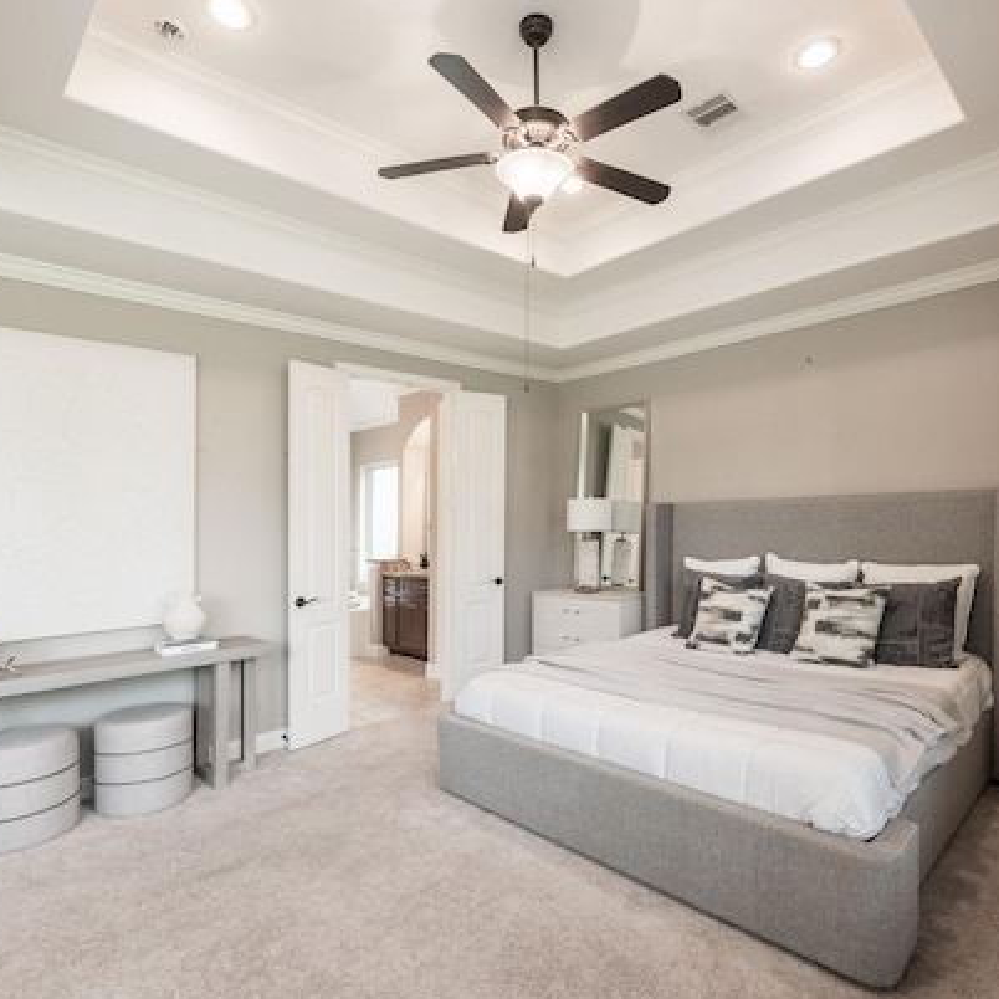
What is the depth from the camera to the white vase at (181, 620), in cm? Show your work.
Edge pixels: (183, 592), (183, 642)
Real span parallel to the image plane ≈ 25.5 cm
Span in the image = 642 − 592 = 50 px
Focal length ≈ 670 px
Distance from the camera = focal length × real span ÷ span in the image = 670 × 25.5 ÷ 50 = 341.7 cm
